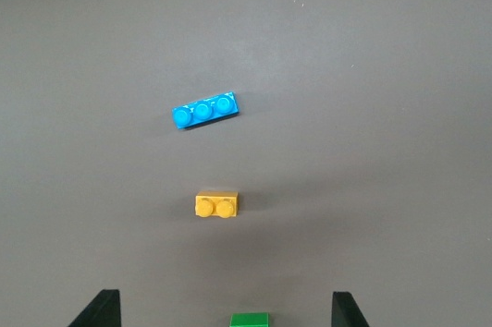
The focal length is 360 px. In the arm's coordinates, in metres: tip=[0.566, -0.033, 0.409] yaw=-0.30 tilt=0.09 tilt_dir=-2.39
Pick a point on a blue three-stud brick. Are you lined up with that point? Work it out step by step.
Blue three-stud brick: pixel (220, 106)
Where the gripper would land: (255, 160)
Error right in the picture ≈ -0.047 m
Error up in the picture ≈ 0.086 m
Picture right, in the arm's axes = (cos(yaw), sin(yaw)) = (cos(-0.30), sin(-0.30)) = (0.955, -0.296)
Picture up, in the arm's axes = (-sin(yaw), cos(yaw)) = (0.296, 0.955)
Move = error right * picture right + error up * picture up = -0.047 * (0.955, -0.296) + 0.086 * (0.296, 0.955) = (-0.019, 0.096) m
New position = tip + move = (0.566, -0.033) + (-0.019, 0.096) = (0.547, 0.063) m
Length of the move = sqrt((-0.019)^2 + 0.096^2) = 0.098 m
Lined up (within 0.02 m)? 0.098 >= 0.02, so no
